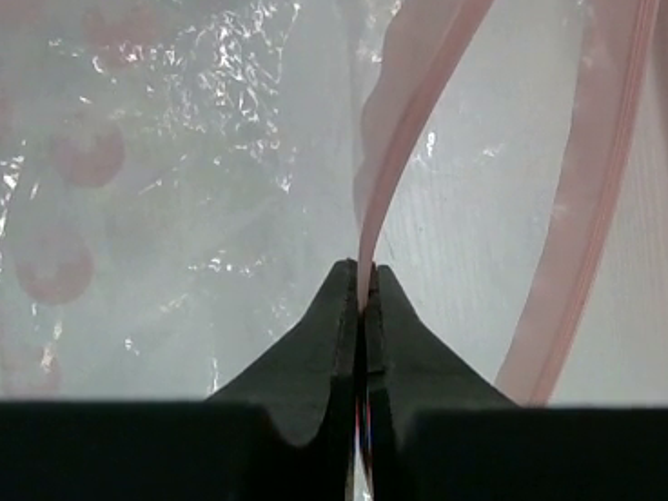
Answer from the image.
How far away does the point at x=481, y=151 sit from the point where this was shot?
11.9 inches or so.
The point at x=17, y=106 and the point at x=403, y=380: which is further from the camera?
The point at x=17, y=106 is further.
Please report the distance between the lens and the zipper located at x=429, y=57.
It's roughly 11.2 inches from the lens.
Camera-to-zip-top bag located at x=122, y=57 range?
11.0 inches.
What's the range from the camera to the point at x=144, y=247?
Looks like 12.0 inches.
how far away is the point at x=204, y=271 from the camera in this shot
Maybe 12.2 inches.
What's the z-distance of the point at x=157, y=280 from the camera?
Its depth is about 12.2 inches.
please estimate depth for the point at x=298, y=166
It's 11.8 inches away.
